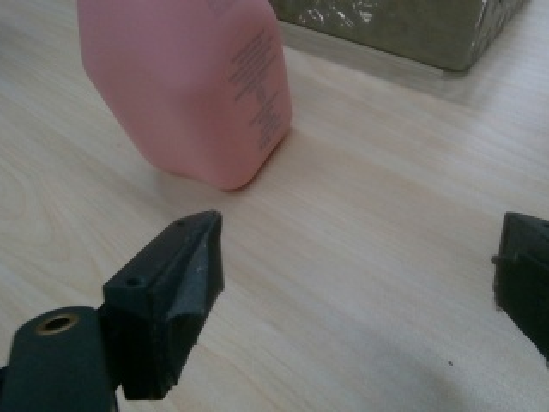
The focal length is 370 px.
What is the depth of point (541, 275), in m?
0.079
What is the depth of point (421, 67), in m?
0.244
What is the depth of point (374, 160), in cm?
19.9
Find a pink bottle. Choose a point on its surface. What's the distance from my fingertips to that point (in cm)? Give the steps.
Where the fingertips would meet: at (352, 234), depth: about 11.2 cm
Pink bottle: at (184, 55), depth: about 13.3 cm
Ahead = object depth - fingertip depth = 13.3 - 11.2 = 2.1 cm
Right of the fingertips: about -5.8 cm
Down from the fingertips: about -6.2 cm
Distance = sqrt(ahead^2 + right^2 + down^2) = sqrt(2.1^2 + (-5.8)^2 + (-6.2)^2) = 8.7 cm
